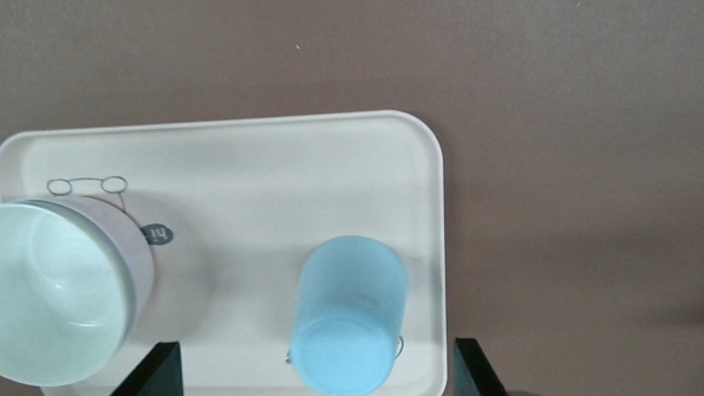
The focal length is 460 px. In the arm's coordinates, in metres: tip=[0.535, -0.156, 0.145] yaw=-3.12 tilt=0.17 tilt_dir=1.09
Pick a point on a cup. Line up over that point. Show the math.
Cup: pixel (347, 319)
Spot straight below the gripper: (351, 215)
Error right in the picture ≈ 0.005 m
Error up in the picture ≈ -0.024 m
Picture right, in the arm's axes = (cos(yaw), sin(yaw)) = (cos(-3.12), sin(-3.12)) = (-1.000, -0.022)
Picture up, in the arm's axes = (-sin(yaw), cos(yaw)) = (0.022, -1.000)
Move = error right * picture right + error up * picture up = 0.005 * (-1.000, -0.022) + (-0.024) * (0.022, -1.000) = (-0.006, 0.024) m
New position = tip + move = (0.535, -0.156) + (-0.006, 0.024) = (0.529, -0.132) m
Length of the move = sqrt((-0.006)^2 + 0.024^2) = 0.025 m
Lined up already (within 0.02 m)? 0.025 >= 0.02, so no
